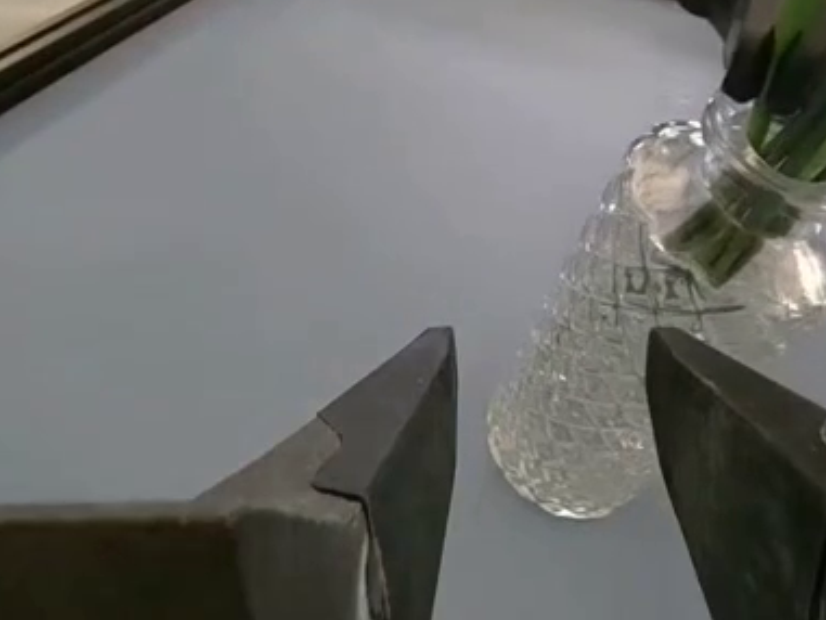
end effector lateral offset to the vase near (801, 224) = 3.7 cm to the right
